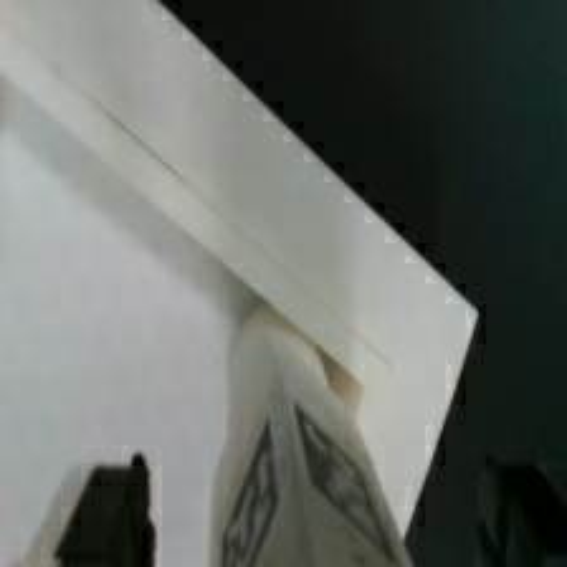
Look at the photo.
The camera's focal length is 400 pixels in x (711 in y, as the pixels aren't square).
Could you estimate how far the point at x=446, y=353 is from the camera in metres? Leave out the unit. 0.122
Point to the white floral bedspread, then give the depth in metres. not in this picture
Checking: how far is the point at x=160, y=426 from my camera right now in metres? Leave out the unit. 0.141
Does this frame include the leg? yes
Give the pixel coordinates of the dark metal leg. not in the image
